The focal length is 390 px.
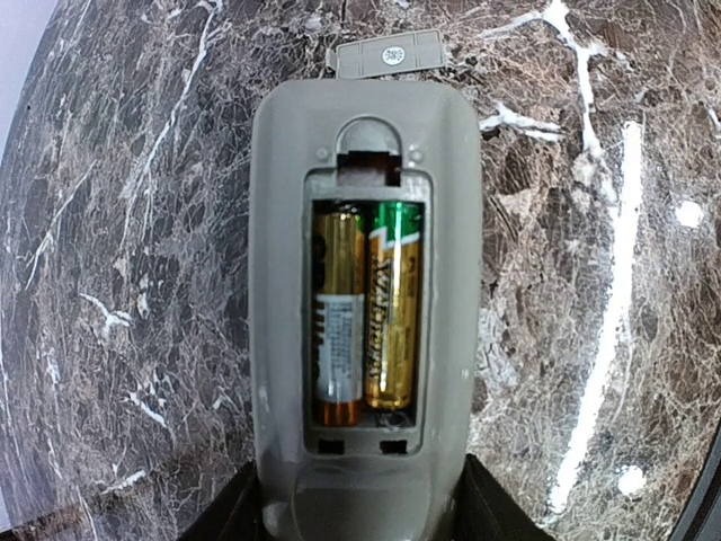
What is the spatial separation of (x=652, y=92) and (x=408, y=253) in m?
0.163

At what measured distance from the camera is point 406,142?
0.071 metres

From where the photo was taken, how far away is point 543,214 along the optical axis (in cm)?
14.9

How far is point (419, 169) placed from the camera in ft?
0.235

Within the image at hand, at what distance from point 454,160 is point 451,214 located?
11 millimetres

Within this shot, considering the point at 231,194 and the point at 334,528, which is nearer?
the point at 334,528

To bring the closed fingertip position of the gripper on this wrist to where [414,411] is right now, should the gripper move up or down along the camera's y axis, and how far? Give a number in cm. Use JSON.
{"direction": "up", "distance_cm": 2.6}

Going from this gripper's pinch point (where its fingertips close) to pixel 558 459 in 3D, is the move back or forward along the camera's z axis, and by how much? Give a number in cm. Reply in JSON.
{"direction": "forward", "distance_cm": 4.9}

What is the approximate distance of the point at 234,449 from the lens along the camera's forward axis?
19.7 centimetres

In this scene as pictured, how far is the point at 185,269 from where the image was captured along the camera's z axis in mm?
212

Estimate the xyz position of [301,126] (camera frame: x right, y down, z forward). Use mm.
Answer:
(-10, -28, 72)

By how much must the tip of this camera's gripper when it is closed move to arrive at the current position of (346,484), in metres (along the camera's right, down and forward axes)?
(-0.003, -0.009, -0.019)

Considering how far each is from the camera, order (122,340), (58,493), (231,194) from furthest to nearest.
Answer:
(58,493)
(122,340)
(231,194)

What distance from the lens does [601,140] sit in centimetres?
14.0

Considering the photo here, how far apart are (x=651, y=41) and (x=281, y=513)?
0.243 meters

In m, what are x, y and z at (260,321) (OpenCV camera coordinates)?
(-0.018, 0.010, 0.075)

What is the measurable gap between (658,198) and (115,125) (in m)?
0.348

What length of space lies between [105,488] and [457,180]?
35.1cm

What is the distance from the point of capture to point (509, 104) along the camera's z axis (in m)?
0.154

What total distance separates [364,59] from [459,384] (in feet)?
0.549

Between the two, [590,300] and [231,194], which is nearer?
[590,300]

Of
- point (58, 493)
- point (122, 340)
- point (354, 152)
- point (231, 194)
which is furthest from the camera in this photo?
point (58, 493)

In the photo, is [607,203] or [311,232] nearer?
[311,232]

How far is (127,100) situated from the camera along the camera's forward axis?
0.244 m

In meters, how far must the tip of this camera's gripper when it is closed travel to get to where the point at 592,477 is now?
0.121

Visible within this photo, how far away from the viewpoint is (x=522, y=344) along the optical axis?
15.0 centimetres

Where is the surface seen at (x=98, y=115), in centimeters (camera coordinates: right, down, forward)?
(-21.2, -13.1, 25.8)
